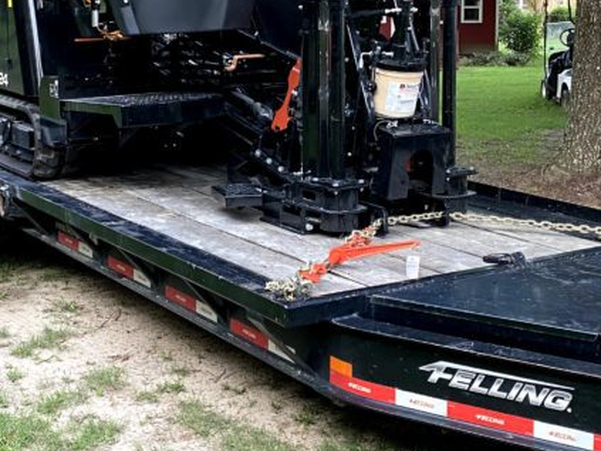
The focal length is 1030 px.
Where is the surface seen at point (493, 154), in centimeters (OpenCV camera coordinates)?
(184, -69, 995)

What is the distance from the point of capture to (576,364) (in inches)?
122

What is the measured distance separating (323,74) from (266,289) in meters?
1.02

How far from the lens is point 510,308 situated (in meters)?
3.43

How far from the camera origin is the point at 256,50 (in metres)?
5.47

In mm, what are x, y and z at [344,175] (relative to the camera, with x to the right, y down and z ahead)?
(181, -208, 4293)

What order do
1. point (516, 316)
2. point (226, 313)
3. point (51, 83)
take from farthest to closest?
point (51, 83), point (226, 313), point (516, 316)

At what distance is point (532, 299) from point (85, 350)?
2.25 m

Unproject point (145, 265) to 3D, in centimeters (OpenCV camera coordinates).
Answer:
(-67, 17, 450)

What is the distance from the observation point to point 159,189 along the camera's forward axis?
5352mm

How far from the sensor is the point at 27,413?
4.15m

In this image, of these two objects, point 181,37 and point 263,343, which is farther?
point 181,37

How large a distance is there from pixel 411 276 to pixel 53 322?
227cm

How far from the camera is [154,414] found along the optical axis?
416cm

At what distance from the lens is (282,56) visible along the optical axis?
534cm

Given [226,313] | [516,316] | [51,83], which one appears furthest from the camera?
[51,83]

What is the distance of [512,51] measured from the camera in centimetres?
3103

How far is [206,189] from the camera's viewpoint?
17.4ft

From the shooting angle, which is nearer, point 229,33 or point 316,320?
point 316,320

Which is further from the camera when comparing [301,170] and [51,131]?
[51,131]

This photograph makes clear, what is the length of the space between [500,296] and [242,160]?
6.01 feet

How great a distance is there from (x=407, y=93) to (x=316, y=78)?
397mm

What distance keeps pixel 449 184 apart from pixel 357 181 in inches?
19.7
